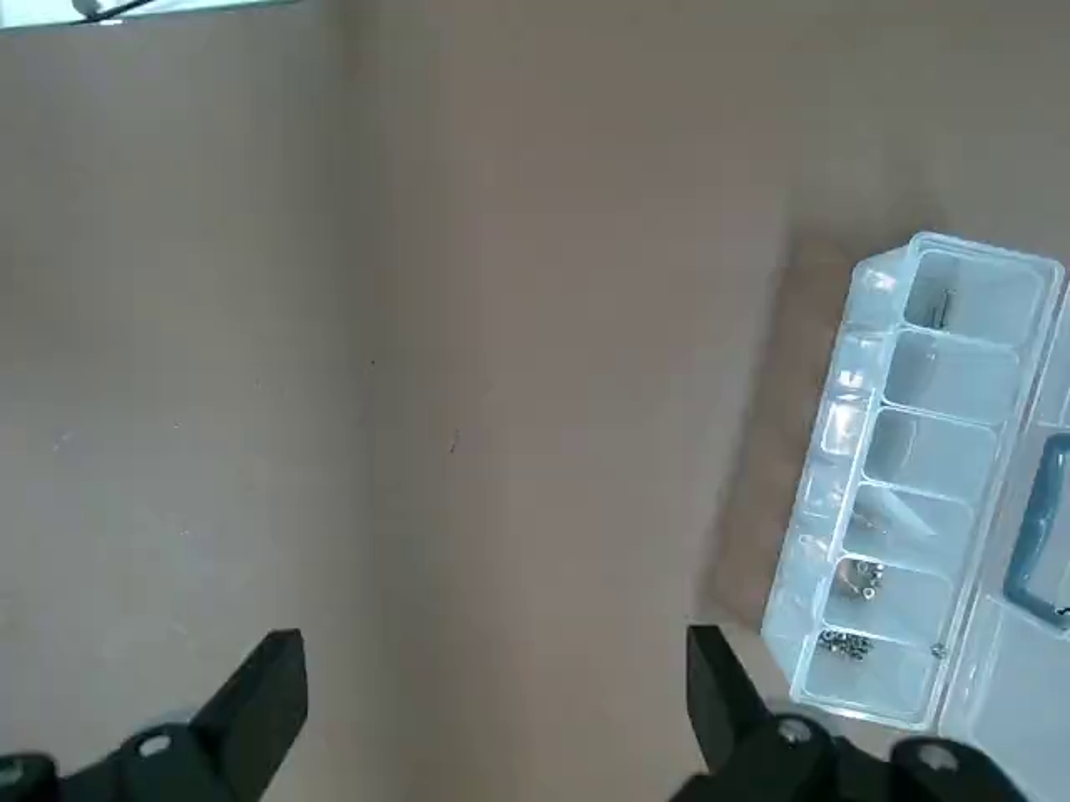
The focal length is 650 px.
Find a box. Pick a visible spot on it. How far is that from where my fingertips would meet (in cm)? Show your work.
Where the fingertips would meet: at (501, 630), depth: about 15.6 cm
Box: at (912, 535), depth: about 49.3 cm
Forward = object depth - fingertip depth = 49.3 - 15.6 = 33.7 cm
Right of the fingertips: about 29.6 cm
Down from the fingertips: about 4.7 cm
Straight-line distance = sqrt(forward^2 + right^2 + down^2) = sqrt(33.7^2 + 29.6^2 + 4.7^2) = 45.1 cm
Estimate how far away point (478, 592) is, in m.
0.577
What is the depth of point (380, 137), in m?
0.534
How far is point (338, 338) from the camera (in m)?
0.553
